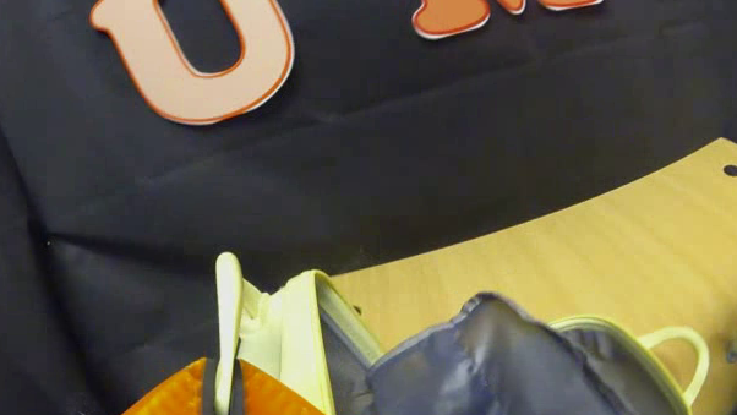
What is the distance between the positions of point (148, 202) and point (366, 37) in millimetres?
494

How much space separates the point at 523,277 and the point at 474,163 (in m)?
0.23

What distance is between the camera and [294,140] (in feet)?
1.97

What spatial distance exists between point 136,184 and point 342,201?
0.37 metres

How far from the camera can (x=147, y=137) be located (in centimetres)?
56.1

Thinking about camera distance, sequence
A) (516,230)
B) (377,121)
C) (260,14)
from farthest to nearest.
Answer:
1. (516,230)
2. (377,121)
3. (260,14)

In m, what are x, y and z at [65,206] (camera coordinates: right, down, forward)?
(-0.570, 0.002, 0.583)

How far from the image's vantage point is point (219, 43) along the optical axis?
1.666 feet

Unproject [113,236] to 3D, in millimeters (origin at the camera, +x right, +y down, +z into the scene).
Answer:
(-487, 71, 639)

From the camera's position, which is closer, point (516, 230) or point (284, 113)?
point (284, 113)

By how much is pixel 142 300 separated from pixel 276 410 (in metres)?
0.73

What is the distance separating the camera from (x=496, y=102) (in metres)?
0.61

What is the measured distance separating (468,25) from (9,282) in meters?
0.89

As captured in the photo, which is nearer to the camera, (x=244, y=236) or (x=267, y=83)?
(x=267, y=83)

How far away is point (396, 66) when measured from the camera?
56.1 centimetres

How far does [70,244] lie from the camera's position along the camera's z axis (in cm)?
61.2

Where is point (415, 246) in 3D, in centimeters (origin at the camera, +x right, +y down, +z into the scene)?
(9.3, 8.3, 74.8)

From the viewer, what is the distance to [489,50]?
56.6 cm

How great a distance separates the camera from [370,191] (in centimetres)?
67.0

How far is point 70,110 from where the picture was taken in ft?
1.68

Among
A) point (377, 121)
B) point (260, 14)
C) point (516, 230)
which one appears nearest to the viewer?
point (260, 14)

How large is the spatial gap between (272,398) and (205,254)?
65.2 centimetres
